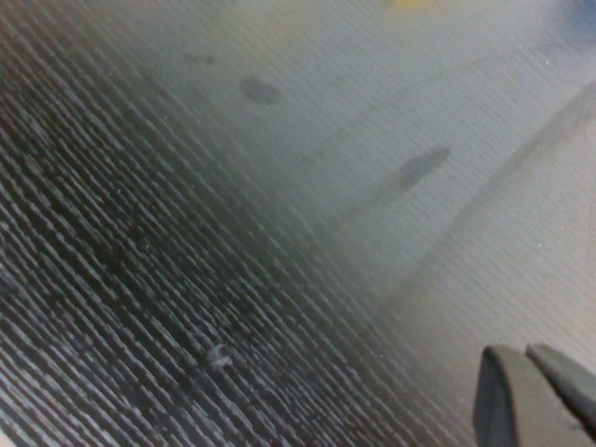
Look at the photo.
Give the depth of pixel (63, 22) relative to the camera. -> It's about 20.6 centimetres away.
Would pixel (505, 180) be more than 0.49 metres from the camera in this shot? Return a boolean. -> False
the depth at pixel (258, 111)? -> 22.0 centimetres or so.
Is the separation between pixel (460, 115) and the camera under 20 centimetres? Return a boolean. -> False
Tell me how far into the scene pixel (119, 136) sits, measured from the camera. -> Around 20.1 centimetres.
